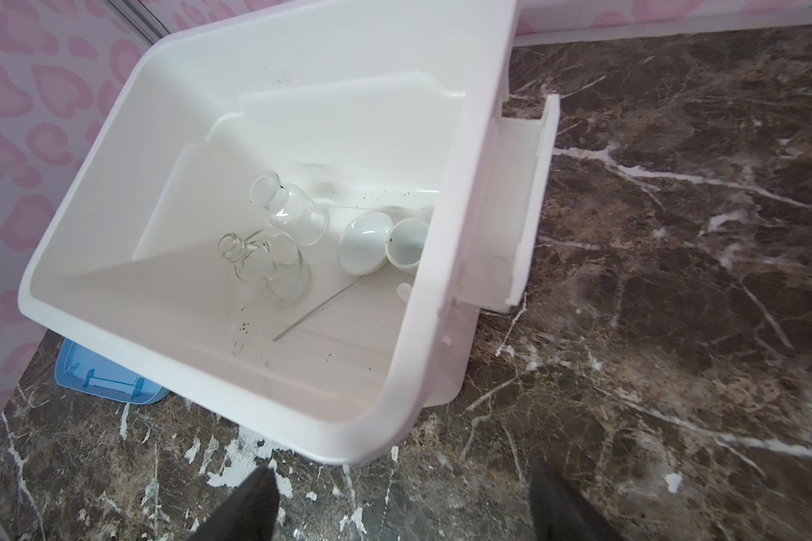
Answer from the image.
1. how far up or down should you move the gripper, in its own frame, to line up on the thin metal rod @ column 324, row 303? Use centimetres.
down: 8.2 cm
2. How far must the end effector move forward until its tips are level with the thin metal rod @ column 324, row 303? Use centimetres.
24.8 cm
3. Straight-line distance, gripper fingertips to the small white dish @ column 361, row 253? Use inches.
10.4 in
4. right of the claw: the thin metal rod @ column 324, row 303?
no
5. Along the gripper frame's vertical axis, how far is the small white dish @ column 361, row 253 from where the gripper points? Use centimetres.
down: 3.4 cm
